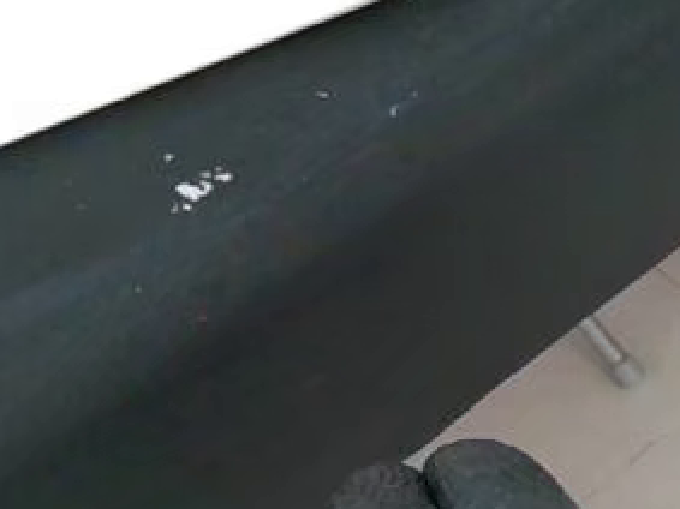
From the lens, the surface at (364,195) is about 21 cm away.
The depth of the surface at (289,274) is 21 cm.
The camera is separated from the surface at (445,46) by 23 cm.
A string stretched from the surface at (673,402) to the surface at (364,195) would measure 74 cm.
